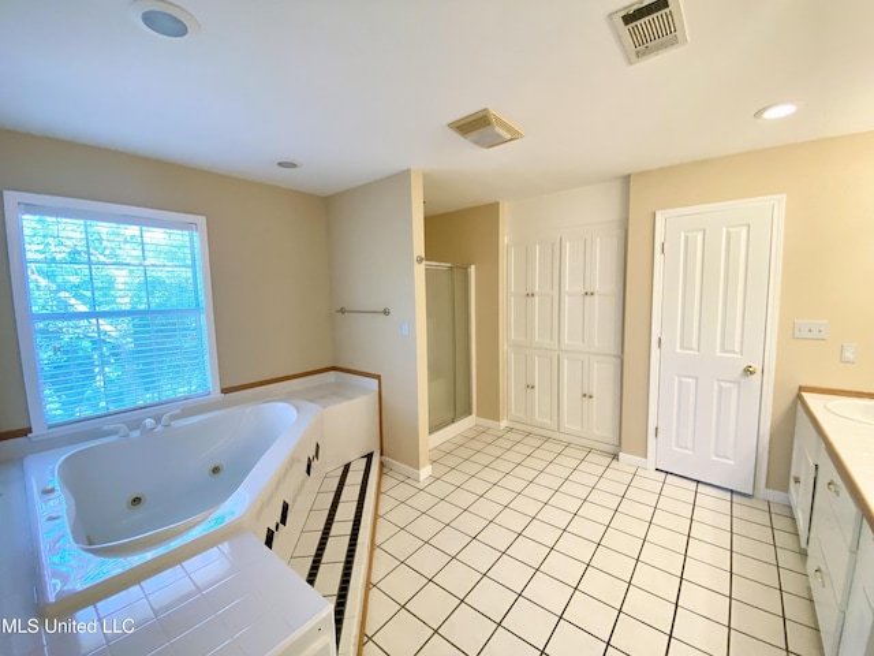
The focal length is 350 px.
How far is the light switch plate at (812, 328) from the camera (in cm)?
209.6
